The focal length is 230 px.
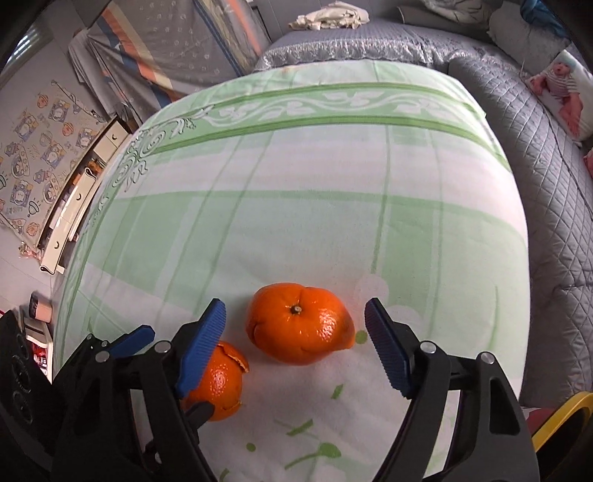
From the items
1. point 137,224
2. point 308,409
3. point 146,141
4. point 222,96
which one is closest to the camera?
point 308,409

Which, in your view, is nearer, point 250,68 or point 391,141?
point 391,141

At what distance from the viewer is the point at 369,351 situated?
12.3cm

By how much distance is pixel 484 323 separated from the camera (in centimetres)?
10.4

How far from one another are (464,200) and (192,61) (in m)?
2.03

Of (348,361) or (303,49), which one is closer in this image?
(348,361)

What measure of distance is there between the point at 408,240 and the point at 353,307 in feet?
0.20

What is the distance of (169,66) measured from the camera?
1281 millimetres

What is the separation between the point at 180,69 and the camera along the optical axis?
1.32 metres

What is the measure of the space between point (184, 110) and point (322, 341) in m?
0.47

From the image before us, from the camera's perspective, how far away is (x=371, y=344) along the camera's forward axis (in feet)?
0.41

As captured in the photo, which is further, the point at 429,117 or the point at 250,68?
the point at 250,68

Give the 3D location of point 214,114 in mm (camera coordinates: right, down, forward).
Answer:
(-134, -207, 313)

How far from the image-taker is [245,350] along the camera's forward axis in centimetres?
14.7

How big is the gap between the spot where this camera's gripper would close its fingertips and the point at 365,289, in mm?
46

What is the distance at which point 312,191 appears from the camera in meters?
0.19

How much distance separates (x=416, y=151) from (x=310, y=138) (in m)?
0.11

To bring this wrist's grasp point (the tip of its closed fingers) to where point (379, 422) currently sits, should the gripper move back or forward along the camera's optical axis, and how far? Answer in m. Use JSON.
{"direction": "back", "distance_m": 0.031}

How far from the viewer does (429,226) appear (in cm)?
14.4

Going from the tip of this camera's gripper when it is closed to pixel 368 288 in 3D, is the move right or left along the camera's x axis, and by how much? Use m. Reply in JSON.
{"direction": "right", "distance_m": 0.045}

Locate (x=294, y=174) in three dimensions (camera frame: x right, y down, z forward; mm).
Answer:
(-2, -62, 204)

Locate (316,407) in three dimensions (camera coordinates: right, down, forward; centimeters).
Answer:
(1.2, 10.4, 11.5)

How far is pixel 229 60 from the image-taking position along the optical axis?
49.25 inches

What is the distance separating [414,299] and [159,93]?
8.068ft

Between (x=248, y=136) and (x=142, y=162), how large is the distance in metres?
0.24

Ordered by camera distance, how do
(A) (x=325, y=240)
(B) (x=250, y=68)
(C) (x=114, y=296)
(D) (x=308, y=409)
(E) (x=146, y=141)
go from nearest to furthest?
(D) (x=308, y=409) < (A) (x=325, y=240) < (C) (x=114, y=296) < (E) (x=146, y=141) < (B) (x=250, y=68)

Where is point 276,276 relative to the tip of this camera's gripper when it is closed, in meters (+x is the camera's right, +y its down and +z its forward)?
(-0.016, -0.010, 0.036)
